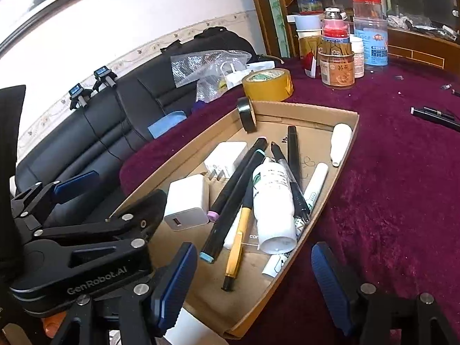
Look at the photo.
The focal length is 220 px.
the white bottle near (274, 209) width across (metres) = 0.03
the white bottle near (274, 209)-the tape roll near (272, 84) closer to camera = white bottle
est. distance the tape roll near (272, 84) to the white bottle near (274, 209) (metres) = 0.33
